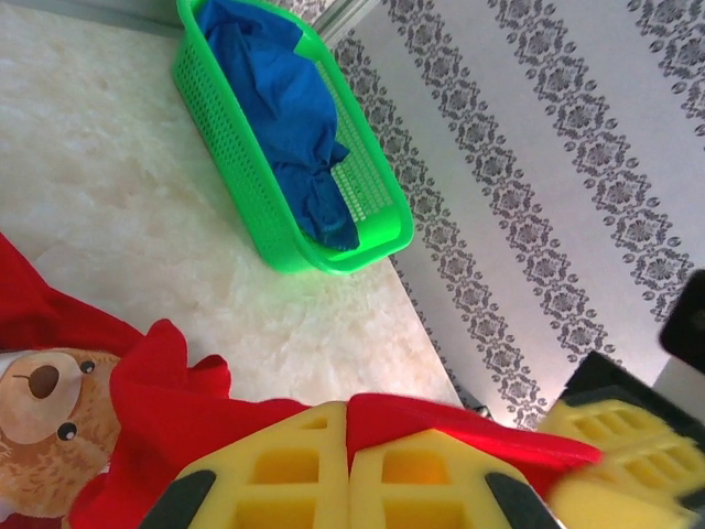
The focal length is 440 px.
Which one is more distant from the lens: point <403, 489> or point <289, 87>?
point <289, 87>
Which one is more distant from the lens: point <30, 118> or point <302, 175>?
point <302, 175>
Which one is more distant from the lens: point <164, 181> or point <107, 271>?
point <164, 181>
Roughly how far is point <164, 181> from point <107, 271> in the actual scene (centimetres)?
12.9
